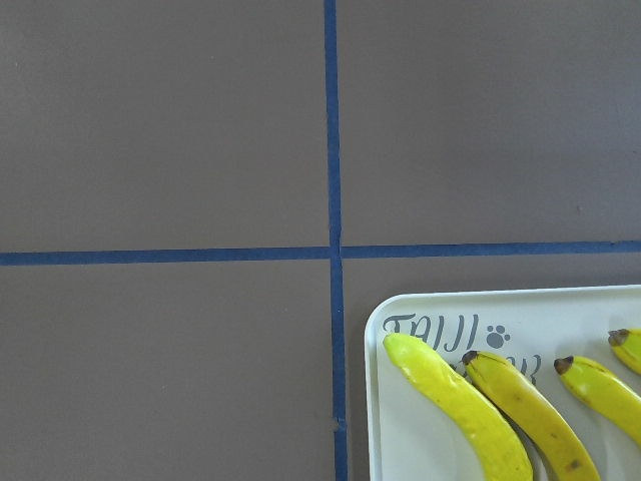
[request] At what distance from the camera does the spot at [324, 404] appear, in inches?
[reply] It's about 15 inches away.
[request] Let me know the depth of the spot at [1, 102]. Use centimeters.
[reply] Around 36 centimeters.
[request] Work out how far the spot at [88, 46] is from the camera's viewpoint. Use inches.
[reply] It's about 15 inches away.
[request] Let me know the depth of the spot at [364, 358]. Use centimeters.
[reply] It's about 37 centimeters away.
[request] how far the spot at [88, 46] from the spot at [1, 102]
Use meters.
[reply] My estimate is 0.08 meters.
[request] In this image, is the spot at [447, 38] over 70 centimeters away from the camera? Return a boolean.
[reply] false
